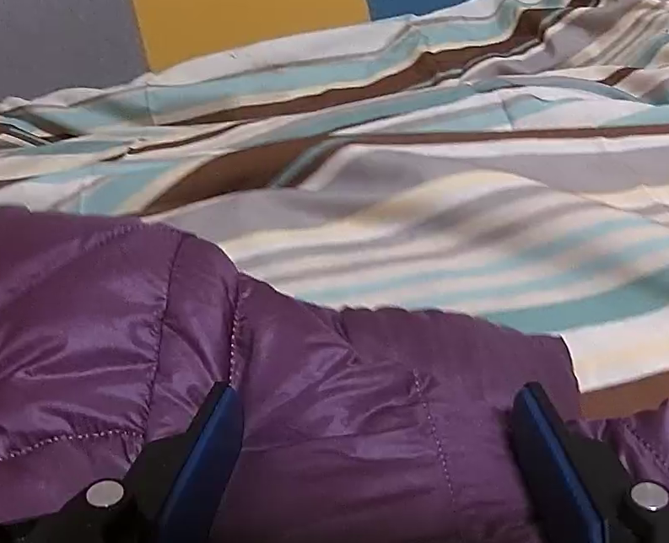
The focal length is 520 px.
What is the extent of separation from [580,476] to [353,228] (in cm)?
23.1

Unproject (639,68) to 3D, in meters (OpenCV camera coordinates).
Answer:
(0.410, -0.277, 0.578)

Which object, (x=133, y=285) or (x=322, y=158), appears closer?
(x=133, y=285)

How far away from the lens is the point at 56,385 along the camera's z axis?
0.403ft

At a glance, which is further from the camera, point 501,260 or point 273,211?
point 273,211

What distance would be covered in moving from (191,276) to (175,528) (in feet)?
0.274

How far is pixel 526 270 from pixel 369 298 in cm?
8.0

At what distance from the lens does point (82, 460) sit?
0.112m

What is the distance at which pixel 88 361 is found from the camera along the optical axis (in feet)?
0.419

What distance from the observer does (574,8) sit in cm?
66.7

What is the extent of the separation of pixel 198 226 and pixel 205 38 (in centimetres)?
59.3

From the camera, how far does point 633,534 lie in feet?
0.209

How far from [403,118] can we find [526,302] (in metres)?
0.304

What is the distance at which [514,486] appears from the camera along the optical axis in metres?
0.098

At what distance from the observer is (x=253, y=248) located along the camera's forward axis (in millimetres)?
308

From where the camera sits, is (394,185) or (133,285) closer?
(133,285)

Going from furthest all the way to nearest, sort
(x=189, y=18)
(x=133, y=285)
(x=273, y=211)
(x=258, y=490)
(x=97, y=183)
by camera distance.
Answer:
(x=189, y=18), (x=97, y=183), (x=273, y=211), (x=133, y=285), (x=258, y=490)

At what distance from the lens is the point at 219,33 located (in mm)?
793

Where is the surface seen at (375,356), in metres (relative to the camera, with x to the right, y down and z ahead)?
(0.010, 0.022, 0.132)

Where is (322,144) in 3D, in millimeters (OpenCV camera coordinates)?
(-9, -86, 347)

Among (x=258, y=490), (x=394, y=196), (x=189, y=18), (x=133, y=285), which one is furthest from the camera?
(x=189, y=18)

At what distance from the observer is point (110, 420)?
0.119 m

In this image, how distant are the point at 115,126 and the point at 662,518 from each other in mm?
842
